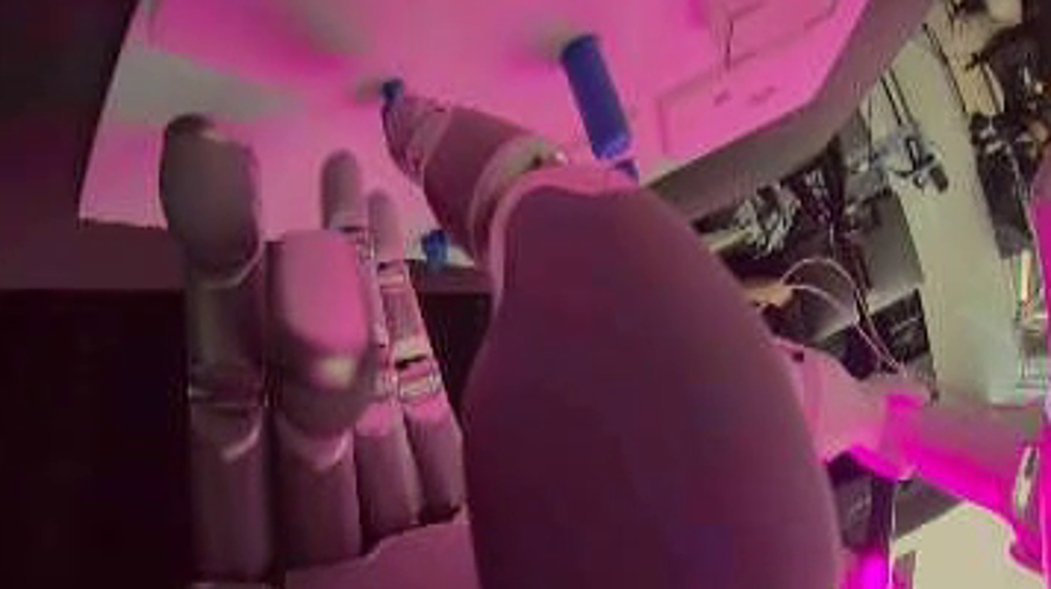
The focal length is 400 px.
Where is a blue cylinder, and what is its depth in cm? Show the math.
Location: (584, 60)
Edge pixels: (576, 38), (617, 158)
Span in pixels = √((617 − 576)² + (158 − 38)²) = 127 px
Real span ≈ 4.3 cm
Distance from the camera = focal length × real span / span in pixels = 400 × 4.3 / 127 = 13.5 cm
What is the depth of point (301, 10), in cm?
9.3
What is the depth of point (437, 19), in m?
0.116
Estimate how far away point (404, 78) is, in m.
0.134
